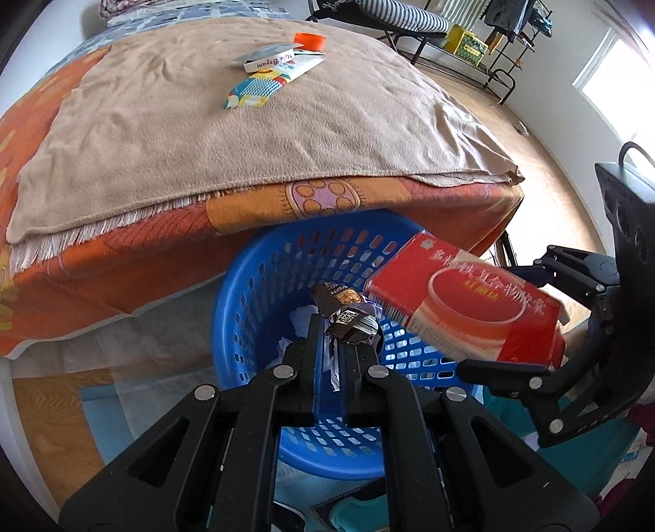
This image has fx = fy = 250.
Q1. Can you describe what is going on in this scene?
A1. A black gripper reaches over a blue basket on the floor beside a bed, with a brown wrapper near its jaws and a red box held at the right. The bed has an orange patterned cover and a tan blanket, with a few small items on top. A black metal rack and a bright window are in the background.

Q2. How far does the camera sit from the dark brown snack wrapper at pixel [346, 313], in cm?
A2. 11.4 centimeters.

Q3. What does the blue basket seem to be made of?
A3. It seems to be made of plastic.

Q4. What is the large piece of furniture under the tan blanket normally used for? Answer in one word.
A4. Sleeping

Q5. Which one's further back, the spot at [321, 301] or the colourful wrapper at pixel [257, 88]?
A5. The colourful wrapper at pixel [257, 88].

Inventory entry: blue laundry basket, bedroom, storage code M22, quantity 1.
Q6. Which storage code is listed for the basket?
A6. Storage code M22

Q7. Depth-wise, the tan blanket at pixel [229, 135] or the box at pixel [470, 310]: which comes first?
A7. The box.

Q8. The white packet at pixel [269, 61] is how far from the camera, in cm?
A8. 18.1 centimeters.

